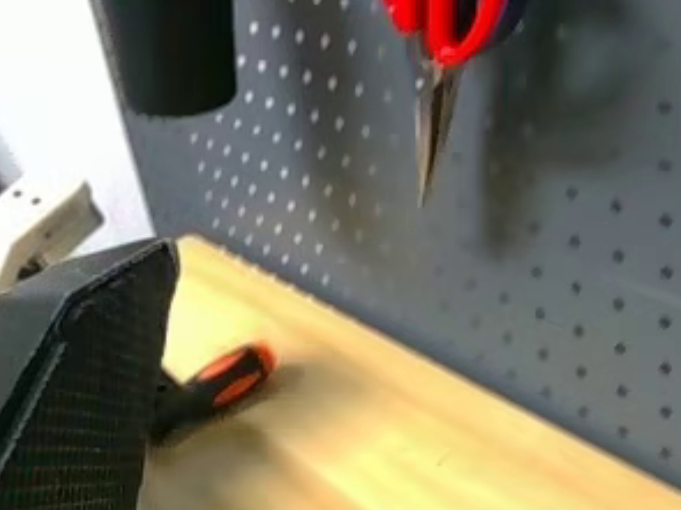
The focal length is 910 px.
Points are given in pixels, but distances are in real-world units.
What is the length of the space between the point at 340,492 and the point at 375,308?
161 mm

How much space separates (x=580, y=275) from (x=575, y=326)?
0.113ft

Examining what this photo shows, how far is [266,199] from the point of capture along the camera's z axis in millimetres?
657

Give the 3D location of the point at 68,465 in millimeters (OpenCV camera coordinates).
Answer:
(-21, 16, 74)

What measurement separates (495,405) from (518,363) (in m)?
0.027

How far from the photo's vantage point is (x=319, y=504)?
0.470 meters

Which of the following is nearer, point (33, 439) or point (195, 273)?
point (33, 439)

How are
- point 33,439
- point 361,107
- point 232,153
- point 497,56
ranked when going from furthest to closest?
point 232,153, point 361,107, point 497,56, point 33,439

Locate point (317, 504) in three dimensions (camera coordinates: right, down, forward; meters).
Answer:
(-0.011, 0.126, 0.470)

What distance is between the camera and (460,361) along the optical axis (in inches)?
21.91

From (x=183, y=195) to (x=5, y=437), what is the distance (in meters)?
0.718

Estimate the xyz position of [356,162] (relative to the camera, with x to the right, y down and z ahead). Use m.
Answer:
(0.010, -0.056, 0.547)

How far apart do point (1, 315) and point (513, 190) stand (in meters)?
0.387

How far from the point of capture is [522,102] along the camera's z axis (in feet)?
1.348

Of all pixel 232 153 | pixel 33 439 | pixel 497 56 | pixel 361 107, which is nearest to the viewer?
pixel 33 439

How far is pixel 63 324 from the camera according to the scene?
0.077 metres

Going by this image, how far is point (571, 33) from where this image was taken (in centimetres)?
36.9

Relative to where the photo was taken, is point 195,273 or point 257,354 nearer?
point 257,354

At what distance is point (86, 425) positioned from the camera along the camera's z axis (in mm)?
77

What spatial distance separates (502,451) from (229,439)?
15.6cm

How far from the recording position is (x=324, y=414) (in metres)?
0.530

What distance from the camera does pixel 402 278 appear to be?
567mm

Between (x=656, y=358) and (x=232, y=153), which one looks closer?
(x=656, y=358)
